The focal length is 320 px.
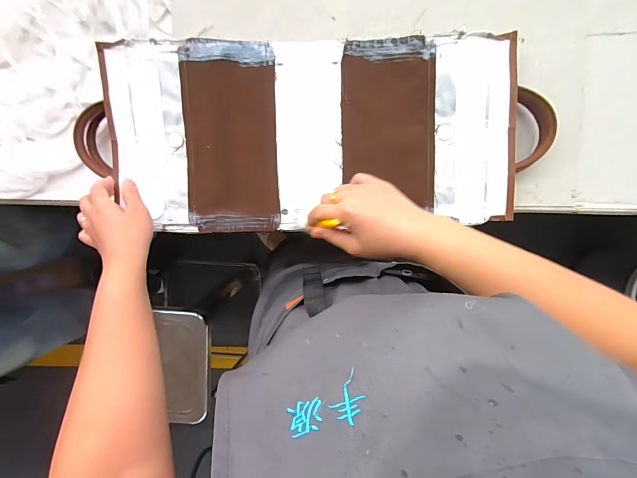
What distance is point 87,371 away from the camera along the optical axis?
0.282 metres

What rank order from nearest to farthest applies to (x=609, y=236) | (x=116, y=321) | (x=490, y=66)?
(x=116, y=321), (x=490, y=66), (x=609, y=236)

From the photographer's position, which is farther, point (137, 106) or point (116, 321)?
point (137, 106)

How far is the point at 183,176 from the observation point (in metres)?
0.431

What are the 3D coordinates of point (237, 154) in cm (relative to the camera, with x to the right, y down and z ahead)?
(-11.0, -11.6, 44.0)

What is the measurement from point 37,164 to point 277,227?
0.349 meters

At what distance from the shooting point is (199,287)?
1.290 meters

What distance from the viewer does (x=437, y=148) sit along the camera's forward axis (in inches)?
16.90

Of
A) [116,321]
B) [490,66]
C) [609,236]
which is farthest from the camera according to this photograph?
[609,236]

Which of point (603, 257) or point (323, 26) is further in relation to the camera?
point (603, 257)

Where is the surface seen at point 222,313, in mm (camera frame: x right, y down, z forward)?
(-334, 258, 1125)

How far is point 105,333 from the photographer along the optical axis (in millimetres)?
296

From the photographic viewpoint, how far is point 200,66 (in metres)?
0.419

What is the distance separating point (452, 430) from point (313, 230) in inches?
9.27

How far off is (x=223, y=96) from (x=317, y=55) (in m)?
0.138

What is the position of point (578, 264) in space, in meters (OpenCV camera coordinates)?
(1.010, 0.099, 1.254)

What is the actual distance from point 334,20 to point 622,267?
137.2 cm

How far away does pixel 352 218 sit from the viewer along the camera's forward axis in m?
0.303

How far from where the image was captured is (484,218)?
42.6 cm

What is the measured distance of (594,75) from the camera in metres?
0.427

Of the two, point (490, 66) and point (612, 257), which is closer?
point (490, 66)

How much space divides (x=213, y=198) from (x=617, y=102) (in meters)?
0.552

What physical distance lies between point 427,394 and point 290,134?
1.201ft
